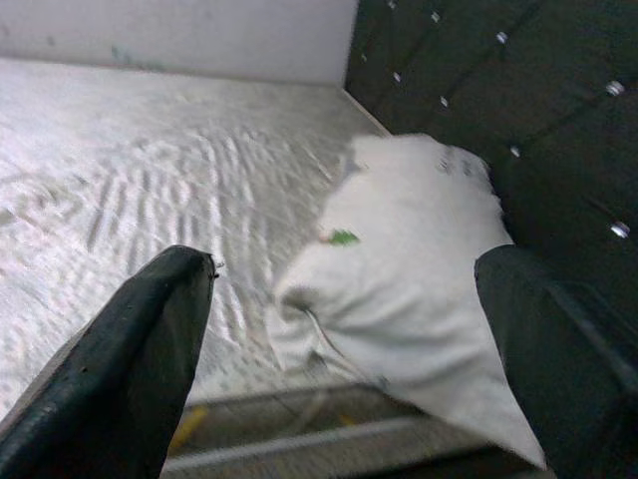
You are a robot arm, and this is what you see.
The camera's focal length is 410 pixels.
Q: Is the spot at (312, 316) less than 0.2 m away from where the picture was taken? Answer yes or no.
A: No.
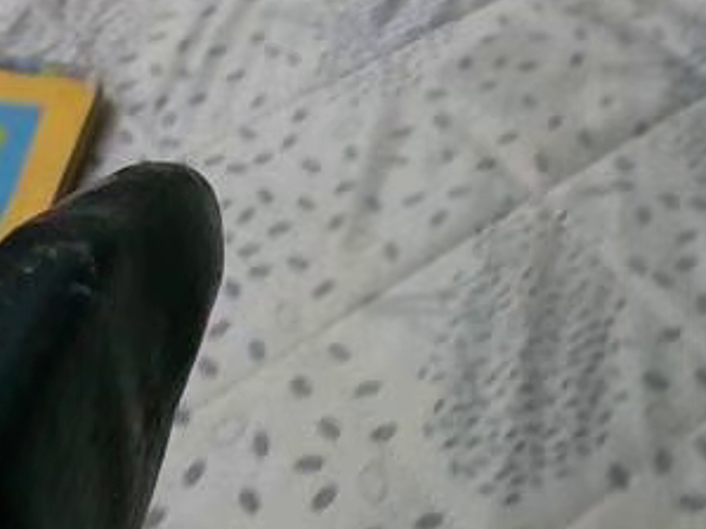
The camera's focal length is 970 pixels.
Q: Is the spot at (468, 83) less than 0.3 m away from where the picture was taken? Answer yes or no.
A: No.
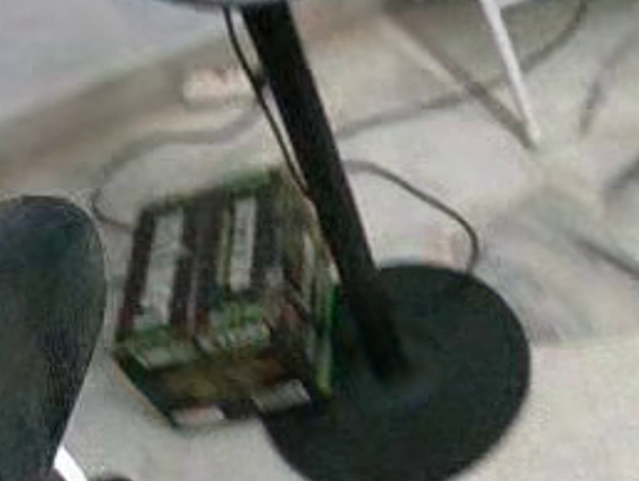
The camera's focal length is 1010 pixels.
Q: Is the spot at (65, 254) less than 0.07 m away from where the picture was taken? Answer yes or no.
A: No.
